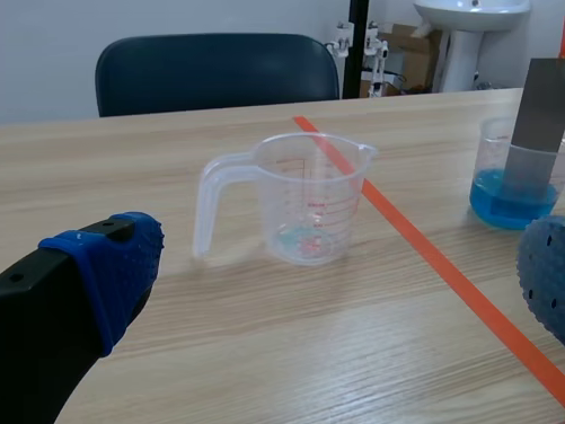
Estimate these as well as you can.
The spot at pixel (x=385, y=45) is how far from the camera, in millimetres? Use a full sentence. The distance from the camera to the spot at pixel (x=385, y=45) is 2148 mm.
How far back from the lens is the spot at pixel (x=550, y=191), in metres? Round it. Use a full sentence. In camera coordinates, the spot at pixel (x=550, y=191) has a depth of 0.39 m.
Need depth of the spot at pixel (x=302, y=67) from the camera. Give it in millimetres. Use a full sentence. The z-distance from the camera to the spot at pixel (x=302, y=67) is 846 mm.
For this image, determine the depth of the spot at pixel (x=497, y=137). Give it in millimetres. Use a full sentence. From where the picture was taken, the spot at pixel (x=497, y=137) is about 431 mm away.
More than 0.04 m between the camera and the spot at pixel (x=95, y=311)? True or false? True
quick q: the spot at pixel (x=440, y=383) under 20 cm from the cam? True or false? False
